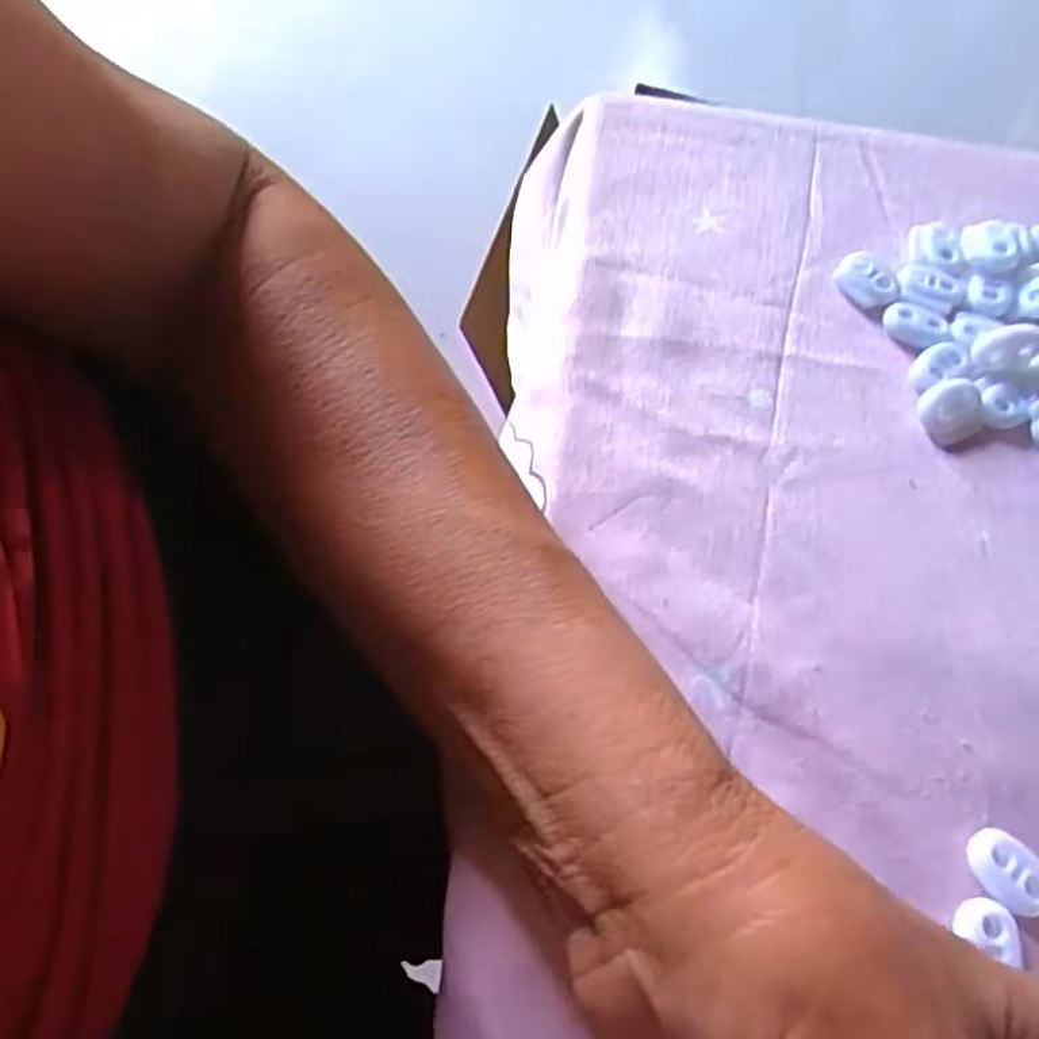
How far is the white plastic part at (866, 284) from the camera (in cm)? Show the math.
Opposite edges: (844, 257), (889, 304)
Physical size ≈ 2.3 cm
Apparent size = √((889 - 844)² + (304 - 257)²) = 65 px
Focal length ≈ 870 px
Distance from the camera = focal length × physical size / apparent size = 870 × 2.3 / 65 = 30.8 cm
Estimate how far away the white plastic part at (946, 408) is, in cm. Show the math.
Opposite edges: (922, 425), (980, 395)
Physical size ≈ 2.1 cm
Apparent size = √((980 - 922)² + (425 - 395)²) = 65 px
Distance from the camera = focal length × physical size / apparent size = 870 × 2.1 / 65 = 28.1 cm
